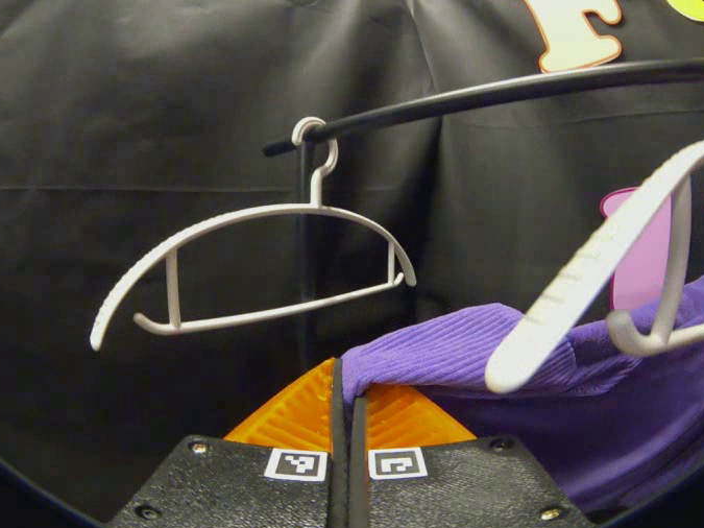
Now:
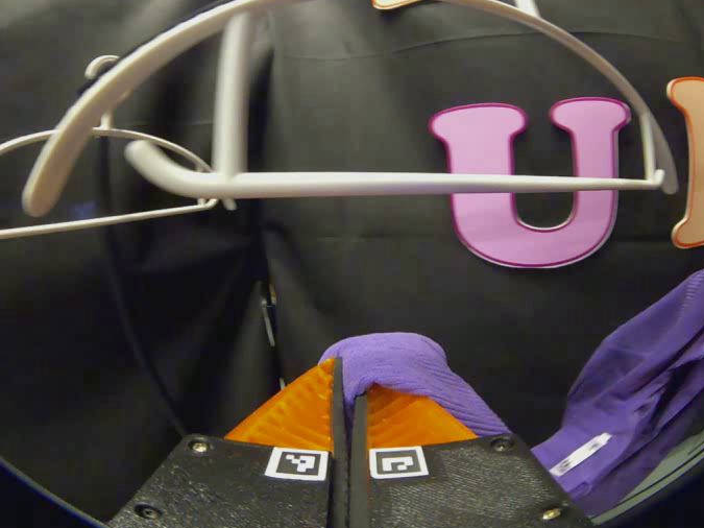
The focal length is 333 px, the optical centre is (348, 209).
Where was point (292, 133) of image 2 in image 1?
[463, 204]
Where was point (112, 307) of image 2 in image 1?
[265, 372]
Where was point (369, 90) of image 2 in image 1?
[542, 163]
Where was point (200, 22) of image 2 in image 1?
moved
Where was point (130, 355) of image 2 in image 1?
hidden
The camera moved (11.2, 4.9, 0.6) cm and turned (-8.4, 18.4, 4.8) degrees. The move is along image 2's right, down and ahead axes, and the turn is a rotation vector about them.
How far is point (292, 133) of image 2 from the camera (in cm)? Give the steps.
In image 1: (463, 204)
Lens distortion: too large to triangulate
Depth: about 61.1 cm
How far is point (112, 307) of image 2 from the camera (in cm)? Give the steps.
In image 1: (265, 372)
Lens distortion: too large to triangulate
Depth: about 35.4 cm
